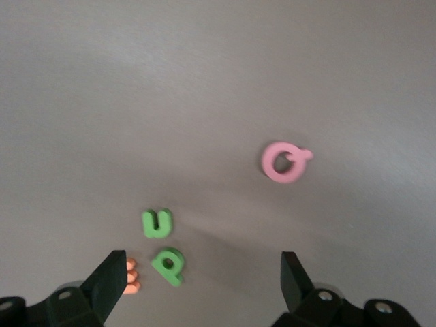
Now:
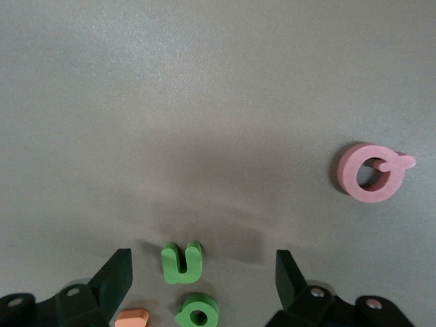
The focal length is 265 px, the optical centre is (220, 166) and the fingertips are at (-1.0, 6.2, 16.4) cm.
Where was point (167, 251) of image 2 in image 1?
[145, 213]
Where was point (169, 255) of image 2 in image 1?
[147, 216]
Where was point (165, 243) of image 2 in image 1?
[145, 209]
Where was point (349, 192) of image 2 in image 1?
[268, 175]
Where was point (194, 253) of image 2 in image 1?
[165, 216]
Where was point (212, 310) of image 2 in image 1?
[177, 258]
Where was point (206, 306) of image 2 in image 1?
[173, 255]
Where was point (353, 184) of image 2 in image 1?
[270, 169]
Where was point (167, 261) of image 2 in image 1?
[146, 221]
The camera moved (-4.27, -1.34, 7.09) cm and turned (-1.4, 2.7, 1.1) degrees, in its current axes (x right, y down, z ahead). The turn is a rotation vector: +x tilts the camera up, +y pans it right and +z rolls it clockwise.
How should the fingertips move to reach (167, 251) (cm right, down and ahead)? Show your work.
Match in image 1: (145, 213)
Lens distortion: small
Without the rotation = (145, 213) rotated by (1.4, -2.7, -1.1) degrees = (133, 209)
Shift in y = 209 − 251 = -42 px
Pixels from centre = 209 − 166 = 43 px
Depth = (focal length × move down − pixels from centre × move ahead) ÷ shift = (265 × (-1.34) − 43 × 7.09) ÷ (-42) = (-355.1 − 304.87) ÷ (-42) = -659.97 ÷ (-42) = 15.7 cm
Right of the camera = (x − centre x) × depth ÷ focal length = (167 − 220) × 15.7 ÷ 265 = -3.1 cm
Down from the camera = (y − centre y) × depth ÷ focal length = (251 − 166) × 15.7 ÷ 265 = 5.0 cm
Offset = (right, down, depth) − fingertips = (-3.1, 5.0, 15.7) − (-1.0, 6.2, 16.4) = (-2.1, -1.2, -0.7) cm
Is that point where the fingertips would close? maybe
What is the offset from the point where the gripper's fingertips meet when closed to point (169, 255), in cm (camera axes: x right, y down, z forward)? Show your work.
Match in image 1: (147, 216)
Lens distortion: small
Without the rotation = (147, 216) rotated by (1.4, -2.7, -1.1) degrees = (135, 212)
Shift in y = 212 − 255 = -43 px
Pixels from centre = 212 − 166 = 46 px
Depth = (focal length × move down − pixels from centre × move ahead) ÷ shift = (265 × (-1.34) − 46 × 7.09) ÷ (-43) = (-355.1 − 326.14) ÷ (-43) = -681.24 ÷ (-43) = 15.8 cm
Right of the camera = (x − centre x) × depth ÷ focal length = (169 − 220) × 15.8 ÷ 265 = -3.0 cm
Down from the camera = (y − centre y) × depth ÷ focal length = (255 − 166) × 15.8 ÷ 265 = 5.3 cm
Offset = (right, down, depth) − fingertips = (-3.0, 5.3, 15.8) − (-1.0, 6.2, 16.4) = (-2.0, -0.9, -0.6) cm
Is that point where the fingertips would close? yes
